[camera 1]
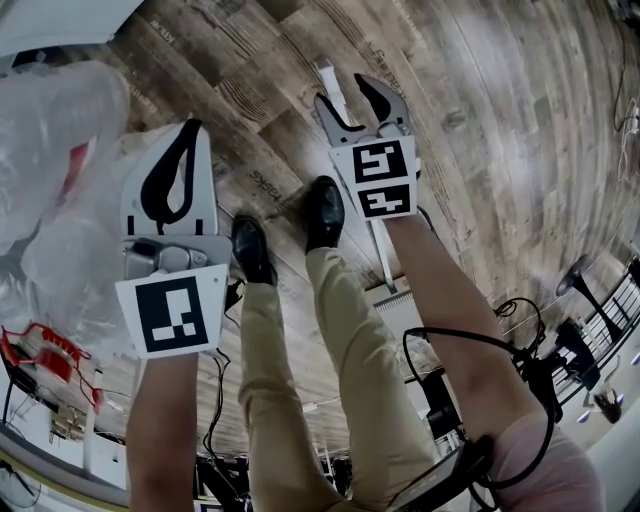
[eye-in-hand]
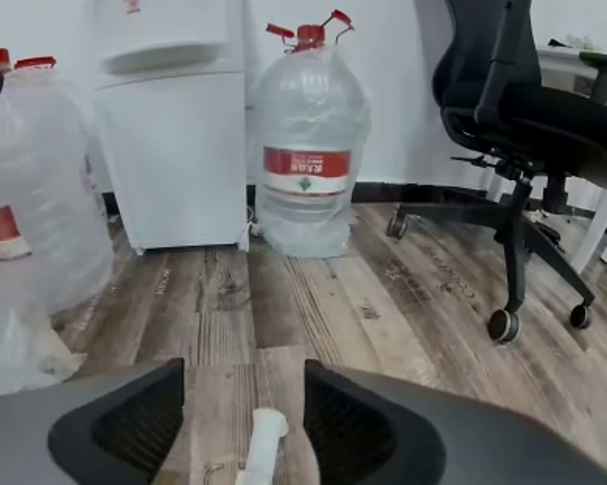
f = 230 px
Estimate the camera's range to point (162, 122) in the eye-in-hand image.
roughly 35.1 centimeters
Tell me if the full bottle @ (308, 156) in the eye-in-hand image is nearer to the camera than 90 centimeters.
yes
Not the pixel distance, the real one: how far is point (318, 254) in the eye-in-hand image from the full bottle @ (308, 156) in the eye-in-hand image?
roughly 22.6 centimeters
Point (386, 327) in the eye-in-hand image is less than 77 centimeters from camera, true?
yes
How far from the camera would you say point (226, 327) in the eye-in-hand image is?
roughly 37.0 centimeters
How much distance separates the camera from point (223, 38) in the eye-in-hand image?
roughly 31.4 centimeters
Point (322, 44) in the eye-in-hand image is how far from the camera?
roughly 42.9 centimeters
